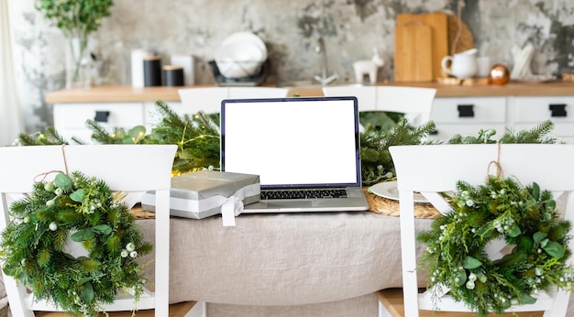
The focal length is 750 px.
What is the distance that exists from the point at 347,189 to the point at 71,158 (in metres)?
0.71

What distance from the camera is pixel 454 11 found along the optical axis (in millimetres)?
4055

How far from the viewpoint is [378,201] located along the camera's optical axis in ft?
5.79

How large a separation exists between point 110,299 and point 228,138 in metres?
0.61

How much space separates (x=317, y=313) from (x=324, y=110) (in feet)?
1.69

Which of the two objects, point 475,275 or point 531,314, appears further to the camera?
point 531,314

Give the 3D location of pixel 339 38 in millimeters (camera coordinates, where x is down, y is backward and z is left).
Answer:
(-658, -4105, -290)

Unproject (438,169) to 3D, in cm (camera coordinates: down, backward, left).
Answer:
(2, -144, -29)

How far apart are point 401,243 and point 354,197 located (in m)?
0.24

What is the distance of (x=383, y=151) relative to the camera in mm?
1999

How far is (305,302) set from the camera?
165 cm

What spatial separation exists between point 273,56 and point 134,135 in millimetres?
2037

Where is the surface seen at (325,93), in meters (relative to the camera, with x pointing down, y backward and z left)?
(-0.25, -2.90, -0.15)

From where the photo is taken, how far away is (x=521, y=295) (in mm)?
1394

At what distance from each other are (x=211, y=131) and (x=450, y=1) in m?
2.39

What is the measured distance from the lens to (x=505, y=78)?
3.77 metres

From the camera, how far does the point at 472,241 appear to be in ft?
4.60

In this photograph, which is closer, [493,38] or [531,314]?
[531,314]

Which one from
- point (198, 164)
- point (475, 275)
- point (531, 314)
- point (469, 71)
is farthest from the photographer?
point (469, 71)

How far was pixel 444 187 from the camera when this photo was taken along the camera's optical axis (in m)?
1.45

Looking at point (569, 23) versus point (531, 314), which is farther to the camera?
point (569, 23)

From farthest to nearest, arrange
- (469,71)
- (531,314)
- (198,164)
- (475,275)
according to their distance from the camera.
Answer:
(469,71) → (198,164) → (531,314) → (475,275)

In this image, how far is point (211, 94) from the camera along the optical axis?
116 inches
